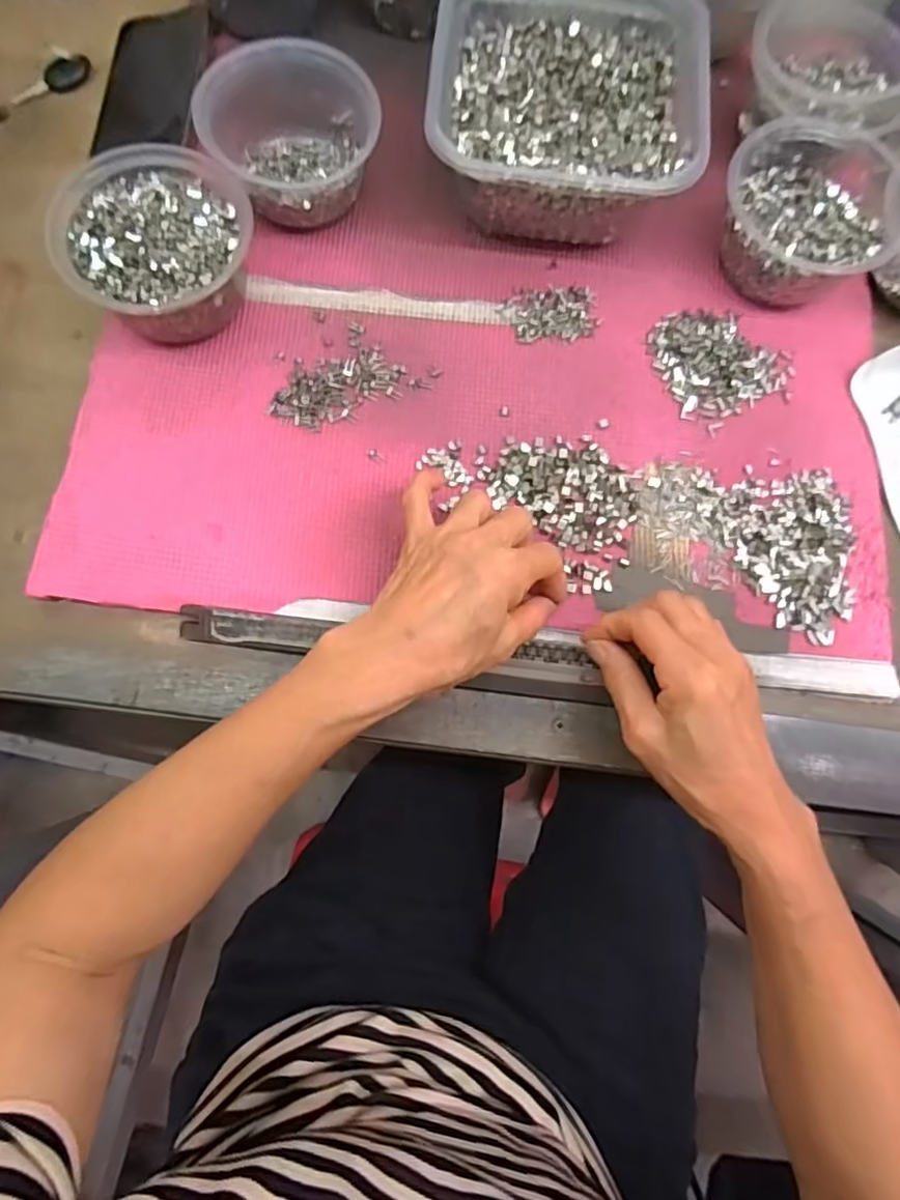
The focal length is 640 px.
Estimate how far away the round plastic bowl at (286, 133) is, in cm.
42.7
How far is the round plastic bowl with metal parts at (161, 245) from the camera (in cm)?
40.9
